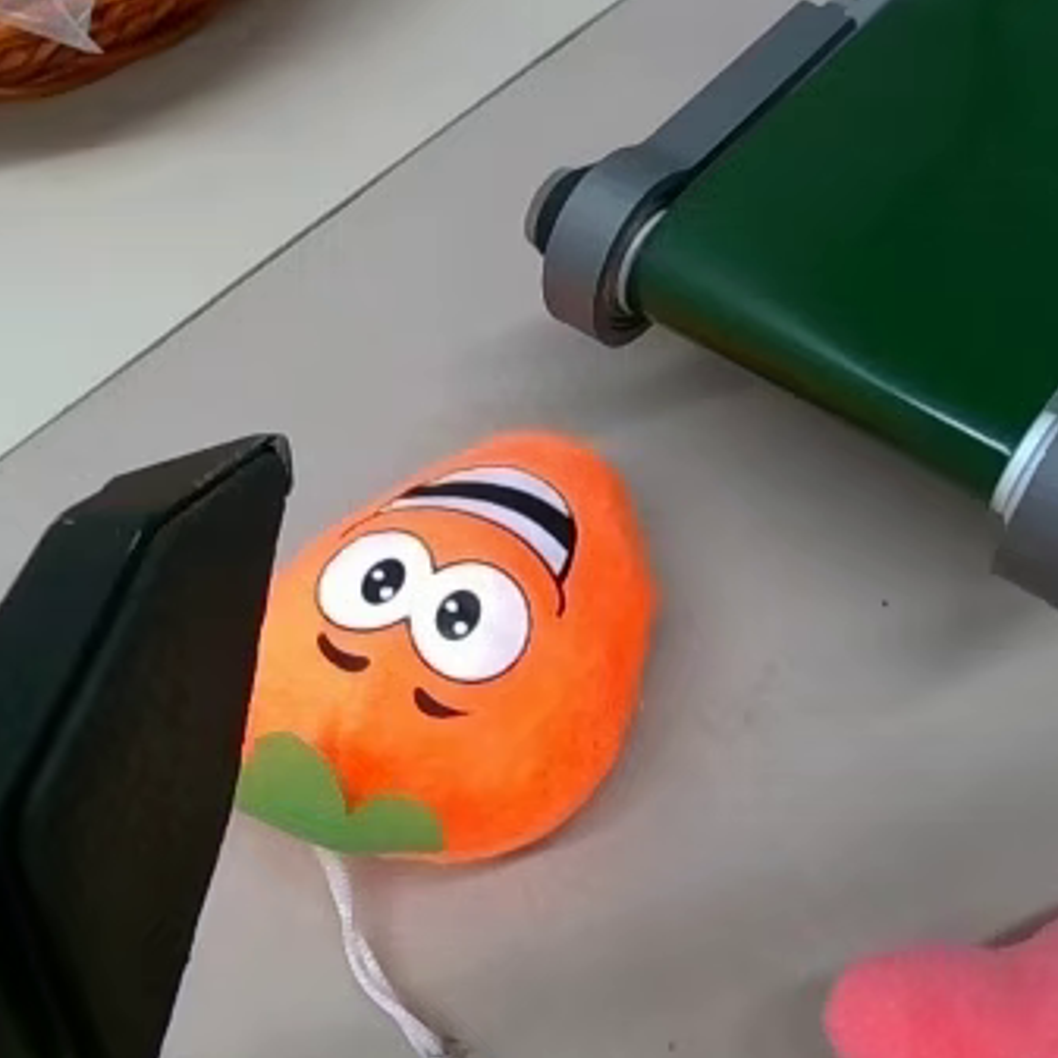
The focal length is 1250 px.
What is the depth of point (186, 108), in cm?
36.9
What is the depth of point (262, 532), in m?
0.096
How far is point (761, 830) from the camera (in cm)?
22.7
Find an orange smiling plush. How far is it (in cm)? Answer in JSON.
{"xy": [456, 635], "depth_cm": 21.0}
